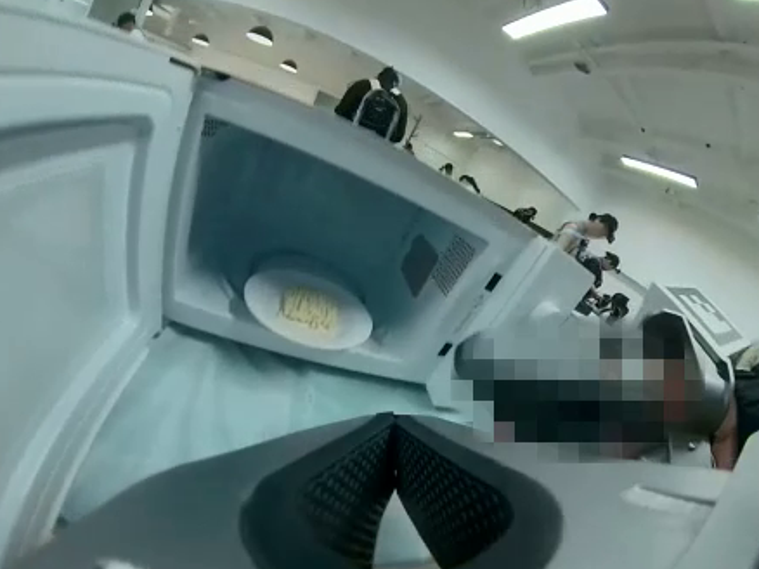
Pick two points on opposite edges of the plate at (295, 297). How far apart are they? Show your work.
True size ≈ 15.5 cm
Edge pixels: (251, 276), (369, 335)
Size in pixels = sqrt((369 - 251)^2 + (335 - 276)^2) = 132 px
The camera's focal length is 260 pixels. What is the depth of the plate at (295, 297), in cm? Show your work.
Distance from the camera = focal length * true size / size in pixels = 260 * 15.5 / 132 = 30.5 cm
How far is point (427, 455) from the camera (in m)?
0.080
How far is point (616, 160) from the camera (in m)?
3.922
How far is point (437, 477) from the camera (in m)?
0.074
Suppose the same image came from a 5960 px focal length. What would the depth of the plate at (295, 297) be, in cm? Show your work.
Distance from the camera = focal length * true size / size in pixels = 5960 * 15.5 / 132 = 699.8 cm
